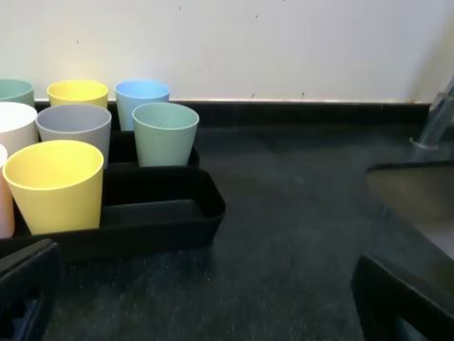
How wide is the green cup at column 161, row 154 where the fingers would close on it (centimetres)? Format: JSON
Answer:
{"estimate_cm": 6.7}
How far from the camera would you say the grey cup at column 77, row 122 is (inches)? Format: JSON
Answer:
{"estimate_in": 13.9}
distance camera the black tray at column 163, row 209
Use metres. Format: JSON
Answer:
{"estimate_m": 0.349}
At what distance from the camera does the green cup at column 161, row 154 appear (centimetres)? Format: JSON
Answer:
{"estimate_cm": 34.8}
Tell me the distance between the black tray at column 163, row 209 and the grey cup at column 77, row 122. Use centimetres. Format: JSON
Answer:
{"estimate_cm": 14.1}
